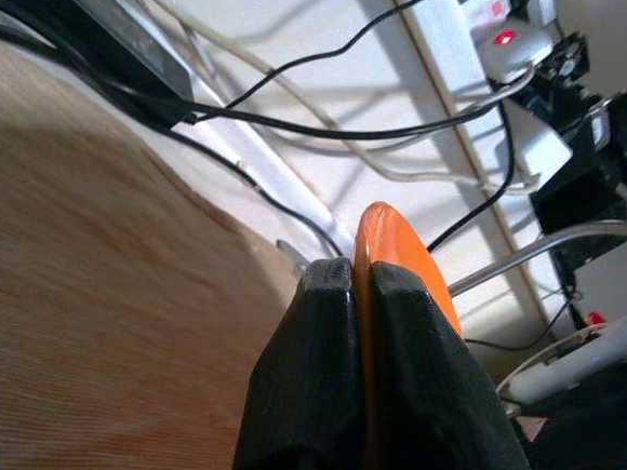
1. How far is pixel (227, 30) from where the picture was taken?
The image puts pixel (227, 30) at a depth of 34.4 cm.
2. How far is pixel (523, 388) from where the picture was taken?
The image puts pixel (523, 388) at a depth of 74.4 cm.
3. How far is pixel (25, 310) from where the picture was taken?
The image puts pixel (25, 310) at a depth of 13.7 cm.
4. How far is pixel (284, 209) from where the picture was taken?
The image puts pixel (284, 209) at a depth of 46.6 cm.
